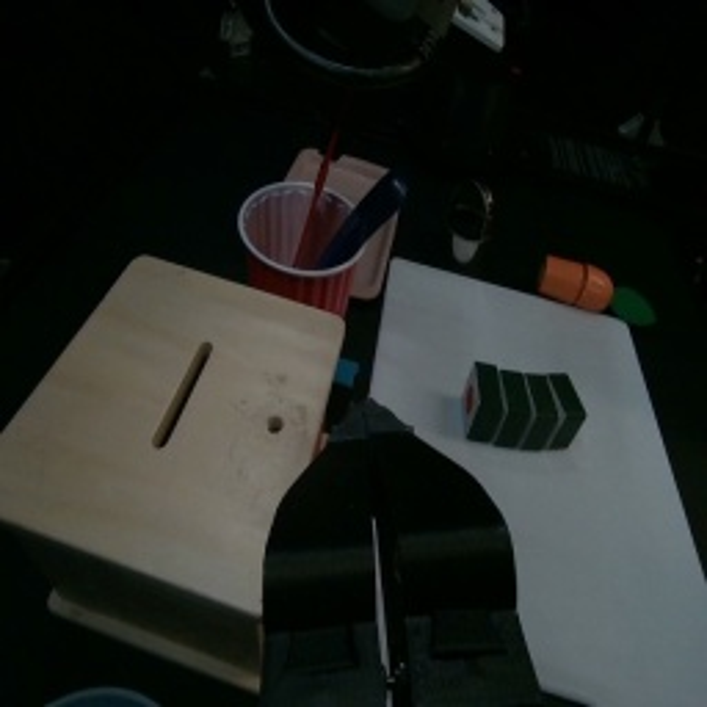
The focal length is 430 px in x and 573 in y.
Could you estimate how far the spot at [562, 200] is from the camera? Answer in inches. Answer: 25.3
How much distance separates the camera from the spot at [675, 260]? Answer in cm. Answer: 58.2
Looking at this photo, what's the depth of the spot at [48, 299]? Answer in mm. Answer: 399
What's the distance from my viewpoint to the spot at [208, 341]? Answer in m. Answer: 0.240
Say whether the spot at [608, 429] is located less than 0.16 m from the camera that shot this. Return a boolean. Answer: False
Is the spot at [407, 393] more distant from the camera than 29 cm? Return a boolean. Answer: True
